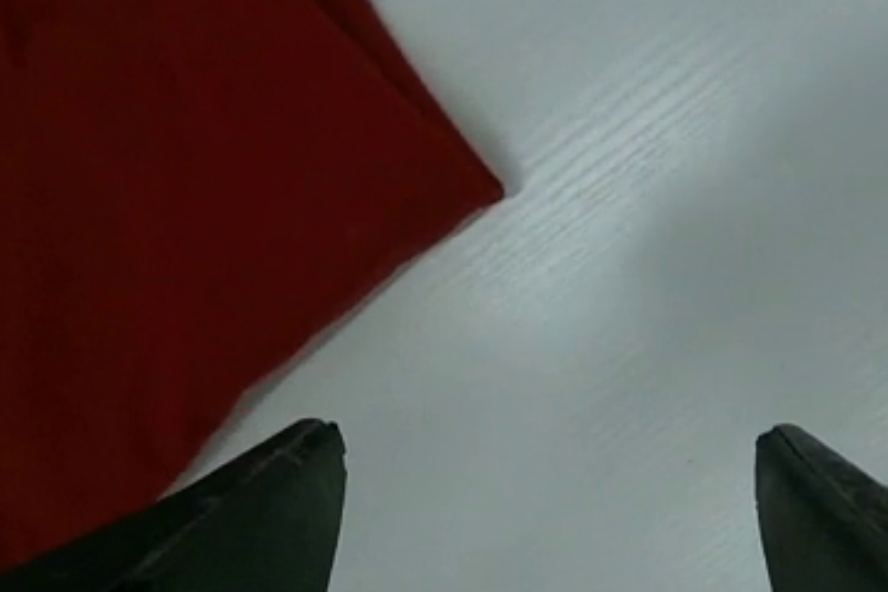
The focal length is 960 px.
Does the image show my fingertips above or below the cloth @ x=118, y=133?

below

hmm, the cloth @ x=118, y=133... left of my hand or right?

left

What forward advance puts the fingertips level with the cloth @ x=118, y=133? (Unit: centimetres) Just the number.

14.7

